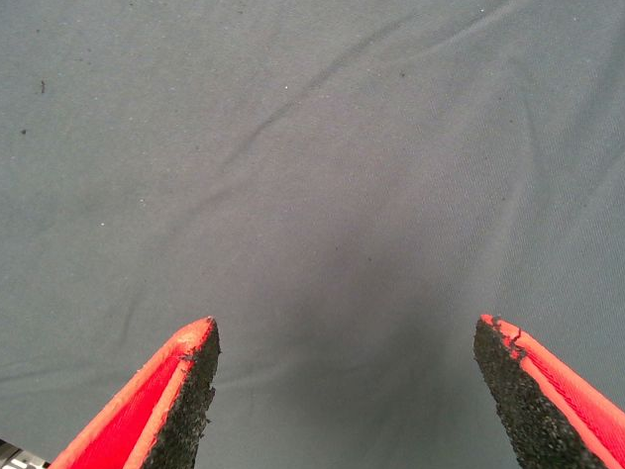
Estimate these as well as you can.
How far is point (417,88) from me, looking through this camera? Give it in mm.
189 mm
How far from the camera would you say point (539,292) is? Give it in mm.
207 mm
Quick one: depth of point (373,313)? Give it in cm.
20.5 cm
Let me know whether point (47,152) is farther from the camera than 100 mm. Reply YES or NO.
YES
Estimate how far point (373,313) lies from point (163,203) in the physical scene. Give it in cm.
12.3 cm
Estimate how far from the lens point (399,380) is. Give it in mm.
211 mm
